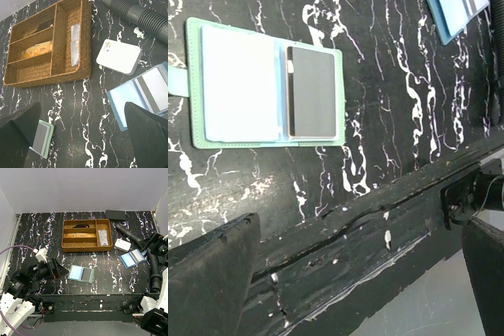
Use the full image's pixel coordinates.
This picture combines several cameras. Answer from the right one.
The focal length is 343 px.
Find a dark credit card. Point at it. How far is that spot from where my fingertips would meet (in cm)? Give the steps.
Where the fingertips would meet: pixel (359, 222), depth ≈ 14.9 cm
Dark credit card: pixel (313, 91), depth ≈ 34.4 cm
Ahead = object depth − fingertip depth = 34.4 − 14.9 = 19.5 cm
Right of the fingertips ≈ -4.9 cm
Down from the fingertips ≈ -10.8 cm
Distance = √(ahead² + right² + down²) = √(19.5² + (-4.9)² + (-10.8)²) = 22.8 cm
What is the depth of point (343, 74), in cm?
38.7
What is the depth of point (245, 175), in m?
0.312
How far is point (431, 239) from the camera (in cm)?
52.4
